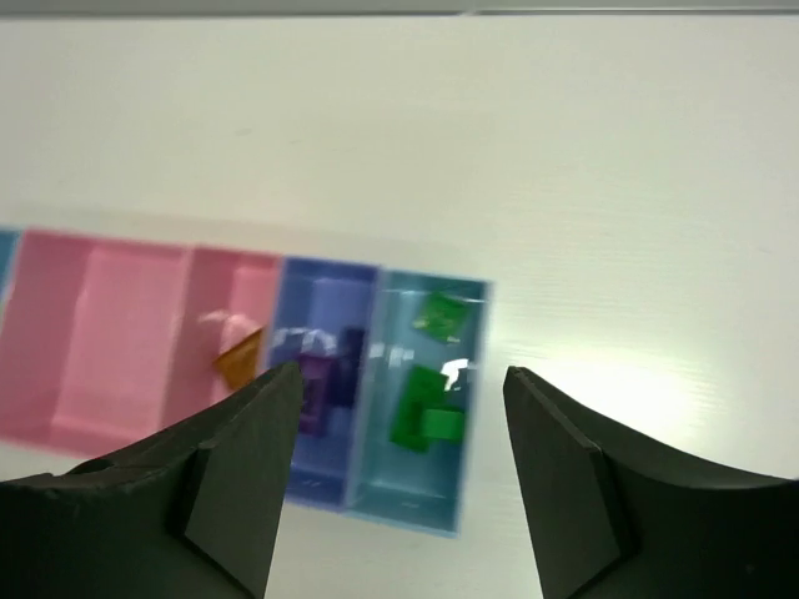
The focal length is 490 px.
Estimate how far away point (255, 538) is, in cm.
10.5
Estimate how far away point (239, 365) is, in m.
0.41
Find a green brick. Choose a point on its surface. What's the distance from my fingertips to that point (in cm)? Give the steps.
Where the fingertips would meet: pixel (399, 377), depth ≈ 14.9 cm
Green brick: pixel (442, 315), depth ≈ 38.3 cm
Ahead = object depth − fingertip depth = 38.3 − 14.9 = 23.4 cm
Right of the fingertips ≈ 2.9 cm
Down from the fingertips ≈ -1.4 cm
Distance = √(ahead² + right² + down²) = √(23.4² + 2.9² + (-1.4)²) = 23.6 cm
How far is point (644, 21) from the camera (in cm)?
42.0
